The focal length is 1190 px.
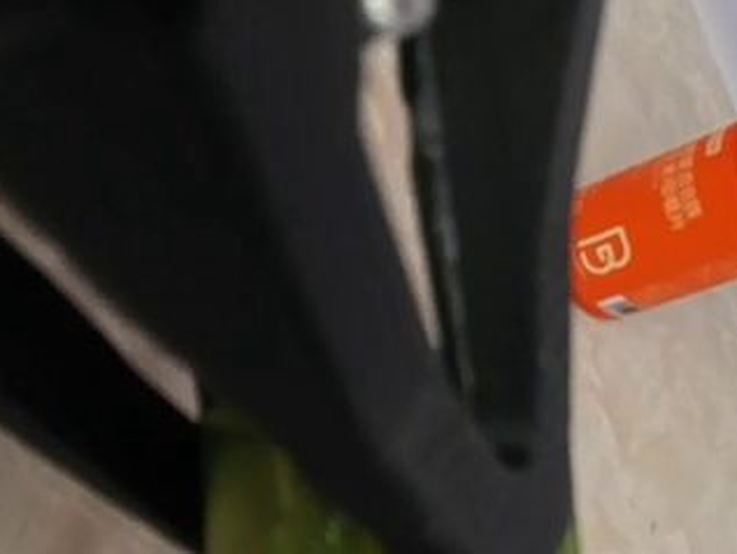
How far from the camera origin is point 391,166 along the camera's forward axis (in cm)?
39.6

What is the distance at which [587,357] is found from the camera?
1.452ft

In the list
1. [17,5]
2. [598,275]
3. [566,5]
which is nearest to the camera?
[17,5]

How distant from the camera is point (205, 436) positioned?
0.105 m

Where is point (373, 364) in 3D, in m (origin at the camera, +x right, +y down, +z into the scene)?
(0.000, 0.005, 0.074)

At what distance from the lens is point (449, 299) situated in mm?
103

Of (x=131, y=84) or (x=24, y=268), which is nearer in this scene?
(x=131, y=84)

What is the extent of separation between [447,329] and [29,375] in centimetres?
3.6

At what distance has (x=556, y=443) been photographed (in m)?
0.105

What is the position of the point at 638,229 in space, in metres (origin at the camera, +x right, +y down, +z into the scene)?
(0.096, -0.017, 0.418)

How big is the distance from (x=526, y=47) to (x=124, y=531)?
0.717ft

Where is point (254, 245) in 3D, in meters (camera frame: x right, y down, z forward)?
(-0.006, -0.002, 0.061)

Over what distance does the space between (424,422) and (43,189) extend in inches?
1.35

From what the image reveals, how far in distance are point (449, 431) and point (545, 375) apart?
1.8cm

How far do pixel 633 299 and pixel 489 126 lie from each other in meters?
0.350

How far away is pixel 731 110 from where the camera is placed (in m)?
0.602

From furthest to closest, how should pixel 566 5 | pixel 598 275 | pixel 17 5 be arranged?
pixel 598 275
pixel 566 5
pixel 17 5

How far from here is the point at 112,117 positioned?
2.12 inches

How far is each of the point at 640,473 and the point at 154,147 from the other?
41.4cm

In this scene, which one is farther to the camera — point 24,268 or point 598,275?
point 598,275

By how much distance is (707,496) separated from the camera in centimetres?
47.5

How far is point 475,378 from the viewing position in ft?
0.340

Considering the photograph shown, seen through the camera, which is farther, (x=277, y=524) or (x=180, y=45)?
(x=277, y=524)
